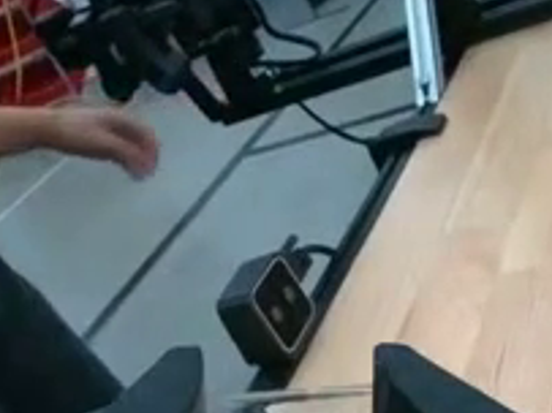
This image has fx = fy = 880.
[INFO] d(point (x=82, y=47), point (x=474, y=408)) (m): 0.84
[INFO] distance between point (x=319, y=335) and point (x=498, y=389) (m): 0.13
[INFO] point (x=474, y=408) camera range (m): 0.09
